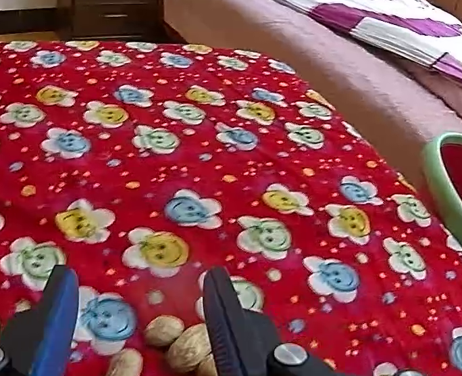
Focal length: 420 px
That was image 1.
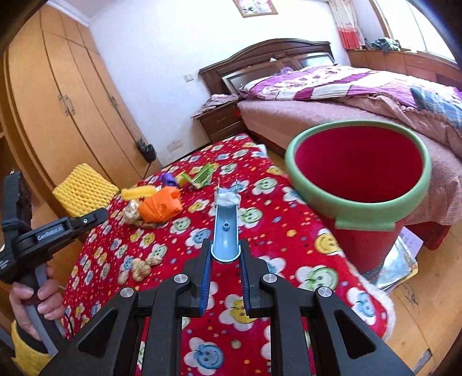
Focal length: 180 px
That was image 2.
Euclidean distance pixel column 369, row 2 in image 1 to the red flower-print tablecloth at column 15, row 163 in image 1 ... 170.7 cm
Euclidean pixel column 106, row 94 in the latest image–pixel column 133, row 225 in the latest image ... 154.0 cm
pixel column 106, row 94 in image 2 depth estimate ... 112.6 cm
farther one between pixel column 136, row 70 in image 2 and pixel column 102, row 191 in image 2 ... pixel column 136, row 70 in image 2
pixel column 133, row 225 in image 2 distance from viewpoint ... 35.3 cm
